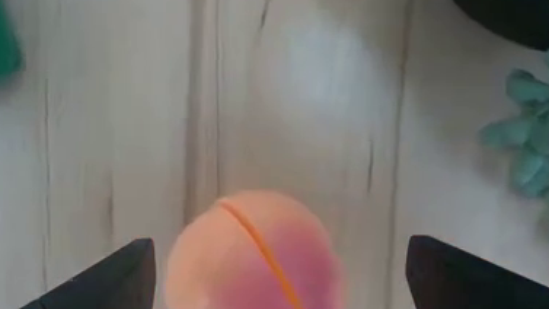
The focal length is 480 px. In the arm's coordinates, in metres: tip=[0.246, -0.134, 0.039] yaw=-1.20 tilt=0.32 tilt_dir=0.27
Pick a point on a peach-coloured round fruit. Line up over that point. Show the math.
Peach-coloured round fruit: at (254, 282)
Spot straight below the gripper: (275, 241)
Offset right in the image ≈ -0.006 m
Offset up in the image ≈ -0.010 m
Image right, in the arm's axes = (cos(yaw), sin(yaw)) = (cos(-1.20), sin(-1.20)) = (0.362, -0.932)
Image up, in the arm's axes = (-sin(yaw), cos(yaw)) = (0.932, 0.362)
Move = offset right * image right + offset up * image up = -0.006 * (0.362, -0.932) + (-0.010) * (0.932, 0.362) = (-0.011, 0.002) m
Target = tip + move = (0.246, -0.134) + (-0.011, 0.002) = (0.235, -0.132) m
Distance to move = sqrt((-0.011)^2 + 0.002^2) = 0.011 m
Lined up already (within 0.02 m)? 0.011 < 0.02, so yes
